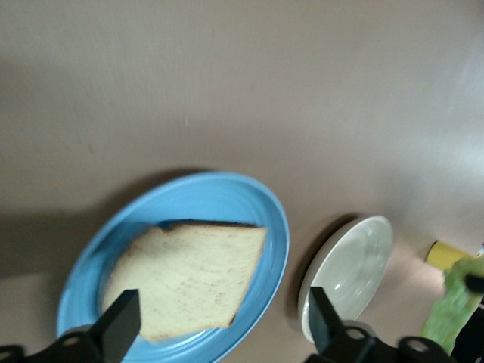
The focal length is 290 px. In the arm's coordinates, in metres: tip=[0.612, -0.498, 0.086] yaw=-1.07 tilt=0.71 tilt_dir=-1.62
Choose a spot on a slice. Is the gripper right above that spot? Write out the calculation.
Slice: at (190, 270)
Where the gripper would land: (172, 236)
Offset right in the picture ≈ 0.009 m
Offset up in the picture ≈ -0.033 m
Picture right, in the arm's axes = (cos(yaw), sin(yaw)) = (cos(-1.07), sin(-1.07)) = (0.480, -0.877)
Picture up, in the arm's axes = (-sin(yaw), cos(yaw)) = (0.877, 0.480)
Move = offset right × picture right + offset up × picture up = 0.009 × (0.480, -0.877) + (-0.033) × (0.877, 0.480) = (-0.025, -0.024) m
Target = tip + move = (0.612, -0.498) + (-0.025, -0.024) = (0.587, -0.522) m
Distance to move = √((-0.025)² + (-0.024)²) = 0.035 m
Lined up (within 0.02 m)? 0.035 ≥ 0.02, so no
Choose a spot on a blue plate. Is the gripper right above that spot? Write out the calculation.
Blue plate: at (214, 196)
Where the gripper would land: (172, 236)
Offset right in the picture ≈ 0.044 m
Offset up in the picture ≈ 0.014 m
Picture right, in the arm's axes = (cos(yaw), sin(yaw)) = (cos(-1.07), sin(-1.07)) = (0.480, -0.877)
Picture up, in the arm's axes = (-sin(yaw), cos(yaw)) = (0.877, 0.480)
Move = offset right × picture right + offset up × picture up = 0.044 × (0.480, -0.877) + 0.014 × (0.877, 0.480) = (0.033, -0.032) m
Target = tip + move = (0.612, -0.498) + (0.033, -0.032) = (0.645, -0.530) m
Distance to move = √(0.033² + (-0.032)²) = 0.046 m
Lined up (within 0.02 m)? 0.046 ≥ 0.02, so no
